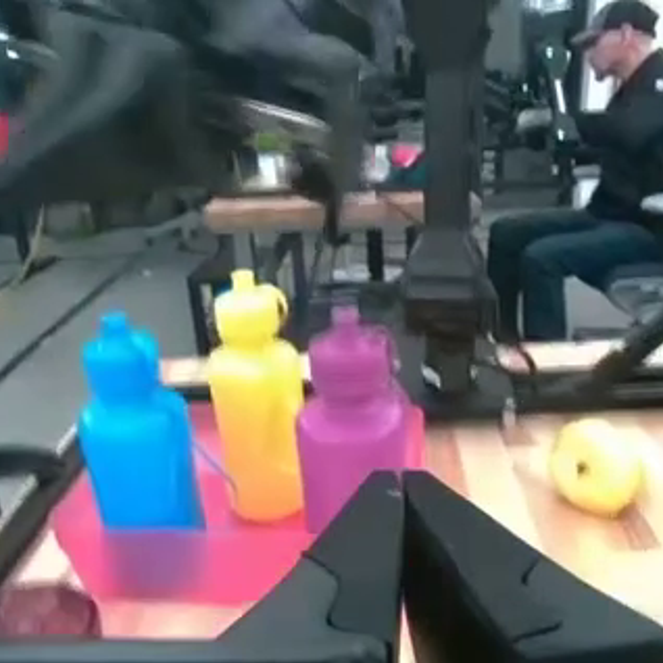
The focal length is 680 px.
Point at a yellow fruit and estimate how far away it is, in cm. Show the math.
Location: (595, 465)
Edges: (545, 468), (643, 468)
Span in pixels = 643 − 545 = 98 px
Real span ≈ 7.3 cm
Distance from the camera = focal length × real span ÷ span in pixels = 680 × 7.3 ÷ 98 = 50.7 cm
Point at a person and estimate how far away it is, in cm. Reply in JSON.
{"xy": [624, 128], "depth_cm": 201.9}
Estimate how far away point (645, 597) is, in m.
0.451
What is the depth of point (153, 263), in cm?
437.2
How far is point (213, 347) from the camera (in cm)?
257.8
